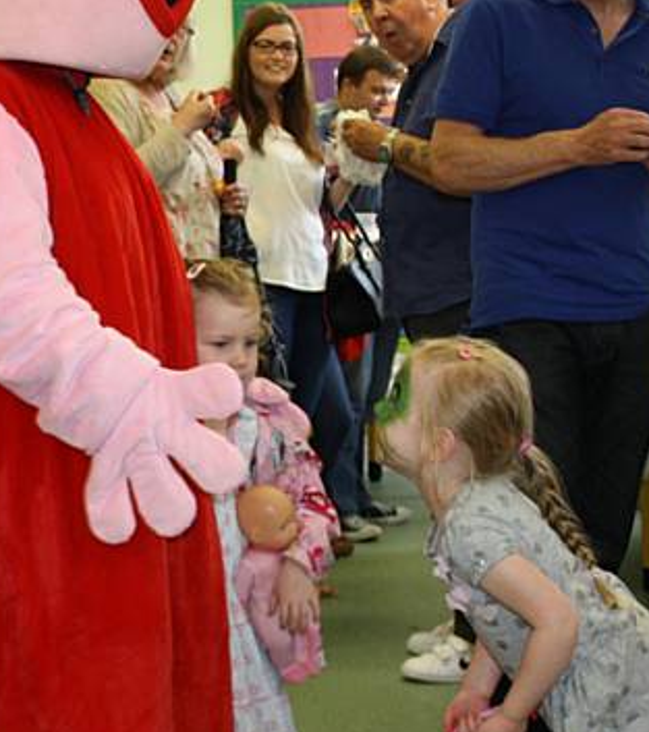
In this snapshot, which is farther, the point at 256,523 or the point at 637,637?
the point at 256,523

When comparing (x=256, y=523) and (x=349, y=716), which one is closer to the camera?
(x=256, y=523)

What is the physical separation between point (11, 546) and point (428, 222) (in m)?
1.48

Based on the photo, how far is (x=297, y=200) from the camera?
4003 millimetres

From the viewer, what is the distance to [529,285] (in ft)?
7.06

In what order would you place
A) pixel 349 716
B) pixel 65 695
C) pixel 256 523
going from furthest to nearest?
pixel 349 716, pixel 256 523, pixel 65 695

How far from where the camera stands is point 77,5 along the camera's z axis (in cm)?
151

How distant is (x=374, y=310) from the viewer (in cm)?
411

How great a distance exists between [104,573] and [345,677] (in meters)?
1.78

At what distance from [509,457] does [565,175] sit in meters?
0.66

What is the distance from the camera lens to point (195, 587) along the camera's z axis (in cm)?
165

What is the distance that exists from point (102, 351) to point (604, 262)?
1.02 meters

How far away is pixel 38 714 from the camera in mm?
1448

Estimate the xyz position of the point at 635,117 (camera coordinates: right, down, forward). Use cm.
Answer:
(42, -34, 205)

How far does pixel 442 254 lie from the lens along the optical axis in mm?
2765

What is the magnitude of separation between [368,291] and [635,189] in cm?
194

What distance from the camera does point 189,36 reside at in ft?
10.4

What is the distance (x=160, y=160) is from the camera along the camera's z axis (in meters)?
2.99

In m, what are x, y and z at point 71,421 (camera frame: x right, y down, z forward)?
(-0.23, 0.05, 1.36)

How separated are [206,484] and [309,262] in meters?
2.66

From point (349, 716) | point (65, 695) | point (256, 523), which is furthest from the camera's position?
point (349, 716)

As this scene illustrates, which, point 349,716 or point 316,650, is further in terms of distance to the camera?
point 349,716

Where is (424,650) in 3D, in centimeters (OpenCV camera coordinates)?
(21, 60, 327)
